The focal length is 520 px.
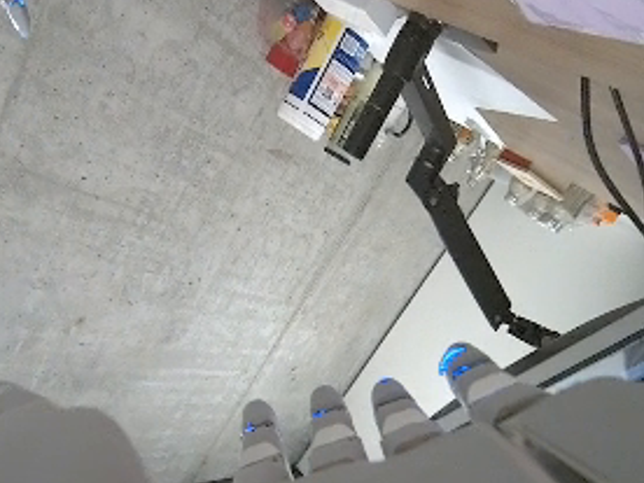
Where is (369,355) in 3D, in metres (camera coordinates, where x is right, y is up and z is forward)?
(0.203, -0.480, 2.350)

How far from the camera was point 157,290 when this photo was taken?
1337mm

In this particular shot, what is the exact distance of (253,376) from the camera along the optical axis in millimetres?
1825

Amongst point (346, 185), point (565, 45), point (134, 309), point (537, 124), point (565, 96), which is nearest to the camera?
point (565, 45)

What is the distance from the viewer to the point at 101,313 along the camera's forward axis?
124.3 centimetres

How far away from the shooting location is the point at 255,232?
58.54 inches

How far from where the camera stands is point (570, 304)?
6.780 feet

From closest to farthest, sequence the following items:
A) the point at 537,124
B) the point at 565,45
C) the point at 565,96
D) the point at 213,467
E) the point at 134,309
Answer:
the point at 565,45 → the point at 565,96 → the point at 537,124 → the point at 134,309 → the point at 213,467

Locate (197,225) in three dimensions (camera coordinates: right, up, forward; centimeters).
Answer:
(-32.9, 3.7, 133.2)

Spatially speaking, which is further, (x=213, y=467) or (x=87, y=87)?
(x=213, y=467)

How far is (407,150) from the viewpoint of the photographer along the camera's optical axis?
1777 mm

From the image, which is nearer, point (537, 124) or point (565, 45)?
point (565, 45)

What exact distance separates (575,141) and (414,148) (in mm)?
870

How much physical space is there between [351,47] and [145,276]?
26.84 inches

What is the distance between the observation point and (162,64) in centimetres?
108.8

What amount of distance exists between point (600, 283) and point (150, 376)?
160.2cm

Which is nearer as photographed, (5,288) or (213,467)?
(5,288)

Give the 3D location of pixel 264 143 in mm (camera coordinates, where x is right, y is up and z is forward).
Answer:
(-156, 222, 1368)

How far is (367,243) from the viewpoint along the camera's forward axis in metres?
1.89

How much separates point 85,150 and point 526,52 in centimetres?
81.2

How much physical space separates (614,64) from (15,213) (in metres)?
0.99

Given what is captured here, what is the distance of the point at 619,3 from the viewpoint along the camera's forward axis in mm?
414

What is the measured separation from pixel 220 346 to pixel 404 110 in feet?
2.71
